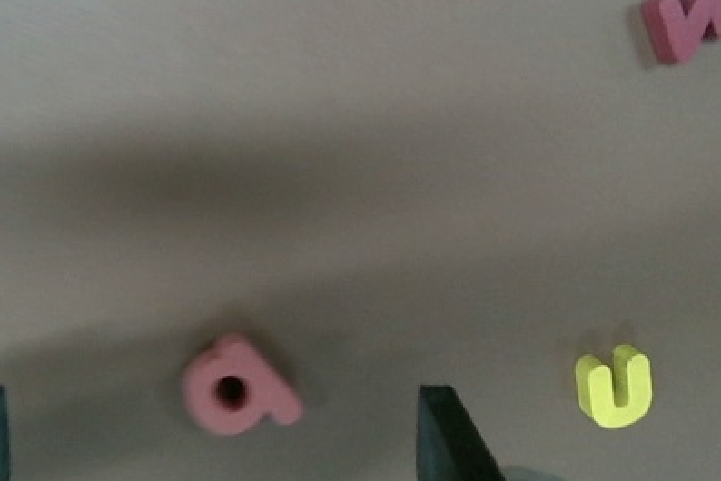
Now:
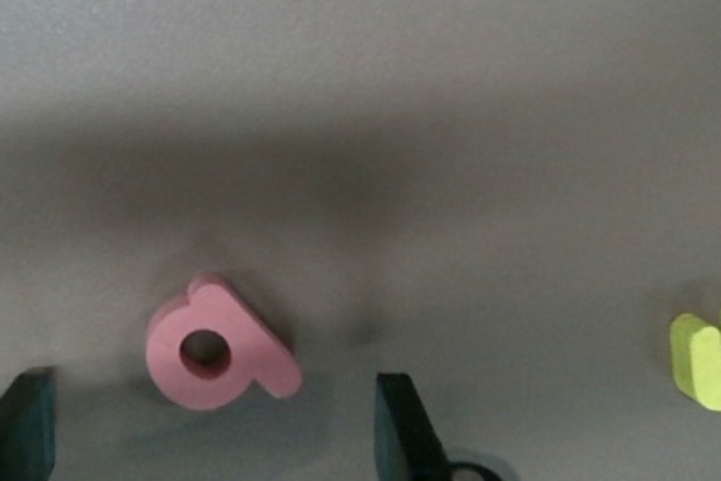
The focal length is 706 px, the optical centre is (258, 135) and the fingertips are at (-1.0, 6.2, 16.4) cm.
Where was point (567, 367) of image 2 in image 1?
[500, 396]
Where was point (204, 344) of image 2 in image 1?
[229, 385]
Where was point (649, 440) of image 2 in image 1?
[561, 451]
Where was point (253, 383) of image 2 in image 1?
[265, 414]
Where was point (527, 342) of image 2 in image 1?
[470, 377]
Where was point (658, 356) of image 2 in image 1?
[567, 387]
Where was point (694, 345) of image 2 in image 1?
[592, 379]
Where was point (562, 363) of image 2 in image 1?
[495, 394]
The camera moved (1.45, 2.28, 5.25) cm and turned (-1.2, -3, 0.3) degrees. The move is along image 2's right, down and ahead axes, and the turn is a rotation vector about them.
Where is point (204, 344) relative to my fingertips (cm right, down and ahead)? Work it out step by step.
Same point in image 1: (229, 385)
Lens distortion: small
Without the rotation = (229, 385) rotated by (1.2, 3, -0.3) degrees = (267, 368)
Shift in x = 267 − 204 = 63 px
Pixels from centre = 267 − 258 = 9 px
Depth = (focal length × move right − pixels from centre × move ahead) / shift = (706 × 1.45 − 9 × 5.25) / 63 = (1023.7 − 47.25) / 63 = 976.45 / 63 = 15.5 cm
Right of the camera = (x − centre x) × depth / focal length = (204 − 258) × 15.5 / 706 = -1.2 cm
Down from the camera = (y − centre y) × depth / focal length = (344 − 135) × 15.5 / 706 = 4.6 cm
Offset = (right, down, depth) − fingertips = (-1.2, 4.6, 15.5) − (-1.0, 6.2, 16.4) = (-0.2, -1.6, -0.9) cm
Would the fingertips close on that exact spot? maybe
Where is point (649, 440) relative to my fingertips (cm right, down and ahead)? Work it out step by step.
Same point in image 1: (561, 451)
Lens distortion: small
Without the rotation = (561, 451) rotated by (1.2, 3, -0.3) degrees = (604, 439)
Shift in x = 604 − 649 = -45 px
Pixels from centre = 604 − 258 = 346 px
Depth = (focal length × move right − pixels from centre × move ahead) / shift = (706 × 1.45 − 346 × 5.25) / (-45) = (1023.7 − 1816.5) / (-45) = -792.8 / (-45) = 17.6 cm
Right of the camera ≈ 9.9 cm
Down from the camera ≈ 7.7 cm
Offset = (right, down, depth) − fingertips = (9.9, 7.7, 17.6) − (-1.0, 6.2, 16.4) = (10.9, 1.5, 1.2) cm
Would the fingertips close on that exact spot? no
